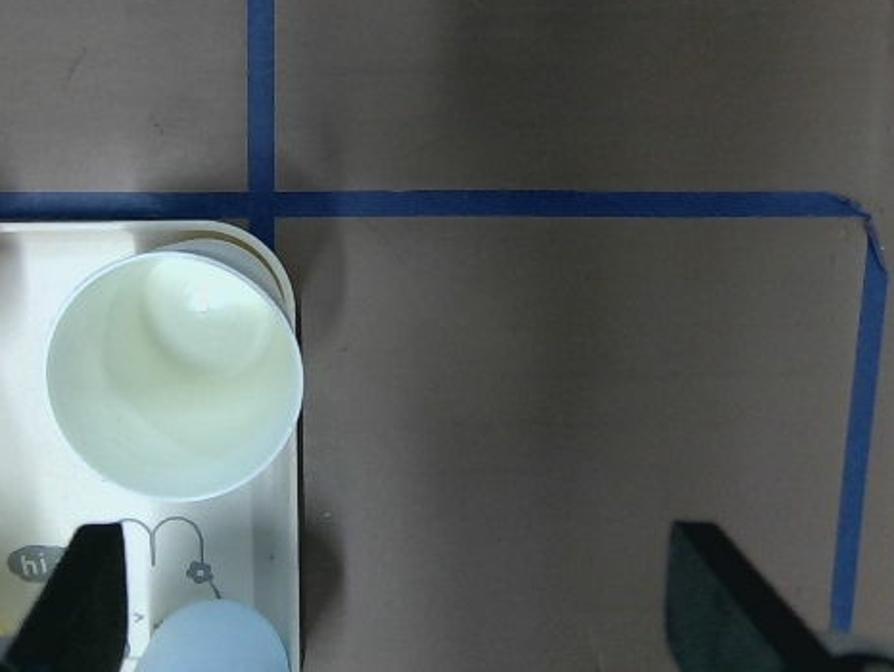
For the fingertips to be even with the light-blue cup at (219, 640), the arm must advance 6 inches.
In this image, the light-blue cup at (219, 640) sits on the gripper's left.
